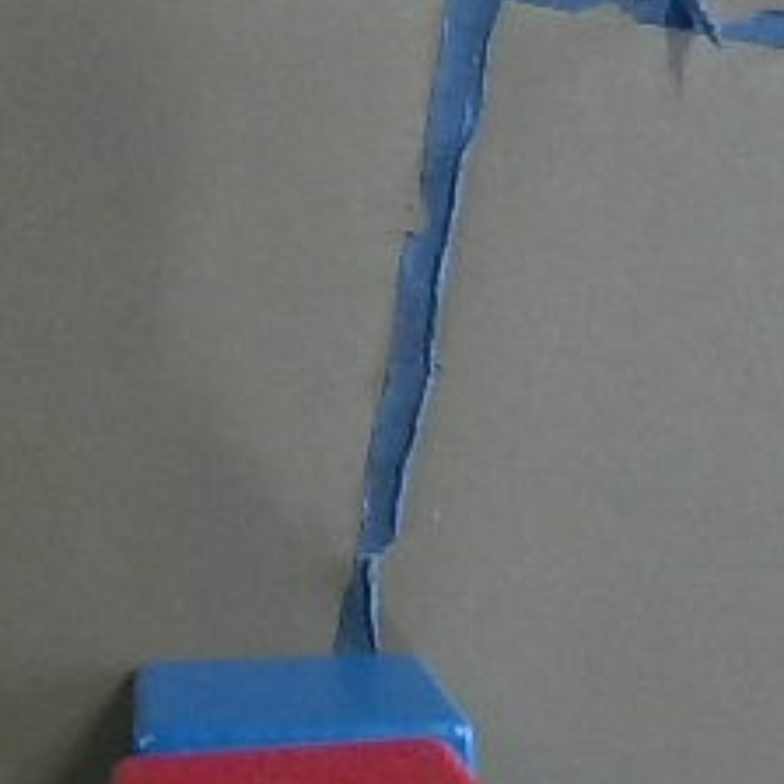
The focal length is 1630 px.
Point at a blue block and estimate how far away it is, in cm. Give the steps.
Pixel: (169, 694)
Edge pixels: (134, 697), (459, 711)
Size in pixels = √((459 − 134)² + (711 − 697)²) = 325 px
Real size ≈ 5.2 cm
Distance = focal length × real size / size in pixels = 1630 × 5.2 / 325 = 26.1 cm
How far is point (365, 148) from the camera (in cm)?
28.2
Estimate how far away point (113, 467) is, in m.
0.282
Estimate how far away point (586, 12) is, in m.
0.284
